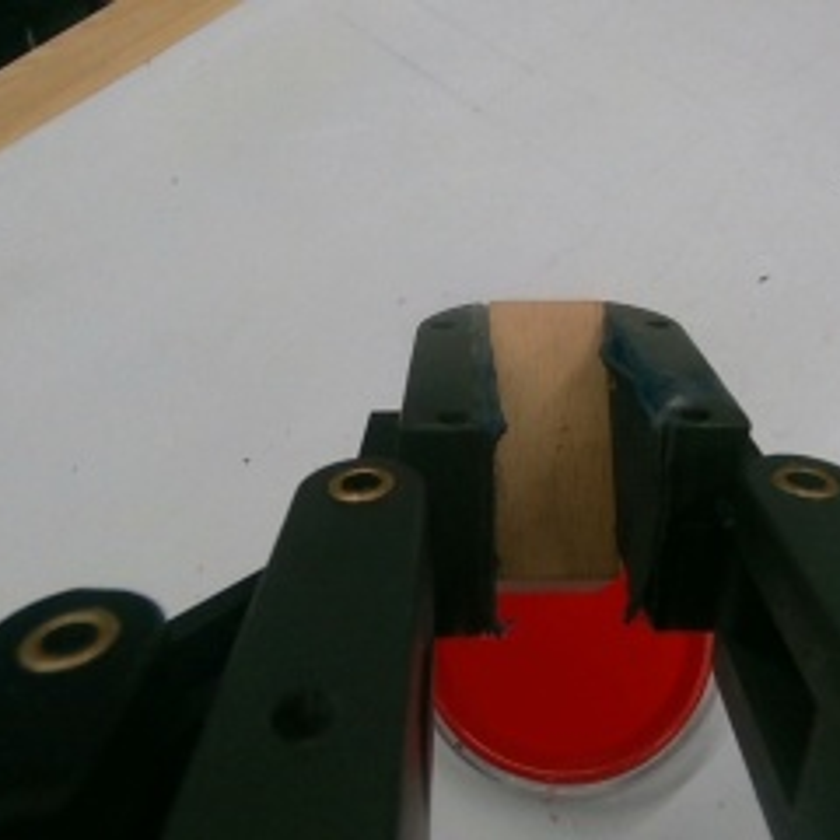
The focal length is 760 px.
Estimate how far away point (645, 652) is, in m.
0.186
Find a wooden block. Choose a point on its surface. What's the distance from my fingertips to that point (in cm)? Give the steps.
Where the fingertips would meet: pixel (538, 387), depth ≈ 10.8 cm
Wooden block: pixel (551, 463), depth ≈ 10.2 cm
Forward = object depth − fingertip depth = 10.2 − 10.8 = -0.6 cm
Right of the fingertips ≈ 0.2 cm
Down from the fingertips ≈ 1.0 cm
Total distance = √(forward² + right² + down²) = √((-0.6)² + 0.2² + 1.0²) = 1.2 cm
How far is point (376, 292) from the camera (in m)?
0.269
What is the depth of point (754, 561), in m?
0.076
